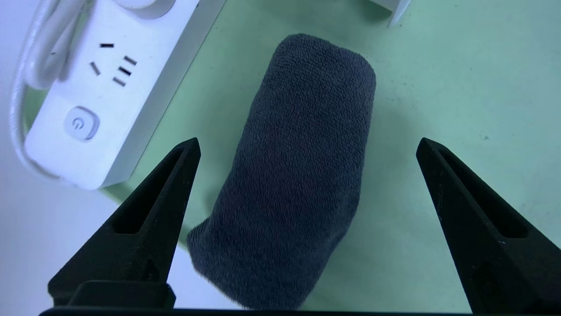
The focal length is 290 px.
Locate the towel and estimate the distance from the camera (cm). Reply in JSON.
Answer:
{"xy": [298, 175], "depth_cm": 12.6}

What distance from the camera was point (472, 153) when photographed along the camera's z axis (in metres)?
0.166

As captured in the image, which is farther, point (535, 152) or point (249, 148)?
point (535, 152)

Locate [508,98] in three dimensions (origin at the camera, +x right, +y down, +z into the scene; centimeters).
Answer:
(13.1, -3.7, 16.4)

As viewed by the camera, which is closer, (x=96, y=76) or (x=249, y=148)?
(x=249, y=148)

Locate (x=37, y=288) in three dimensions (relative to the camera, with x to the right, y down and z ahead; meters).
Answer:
(-0.171, 0.088, 0.198)

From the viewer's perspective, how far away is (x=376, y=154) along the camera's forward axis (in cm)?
17.3

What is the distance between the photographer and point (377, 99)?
0.172 meters

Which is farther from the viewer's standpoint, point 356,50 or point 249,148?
point 356,50

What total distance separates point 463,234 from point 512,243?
0.058 ft

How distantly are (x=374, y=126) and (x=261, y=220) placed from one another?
92 millimetres

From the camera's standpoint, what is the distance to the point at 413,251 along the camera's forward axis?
0.559 ft

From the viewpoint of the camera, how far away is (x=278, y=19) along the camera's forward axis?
181 millimetres

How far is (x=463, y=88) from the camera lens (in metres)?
0.167

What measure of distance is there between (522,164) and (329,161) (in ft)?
0.404

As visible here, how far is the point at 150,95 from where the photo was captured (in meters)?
0.156

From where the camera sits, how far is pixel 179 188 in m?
0.106

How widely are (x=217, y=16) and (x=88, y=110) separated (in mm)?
97
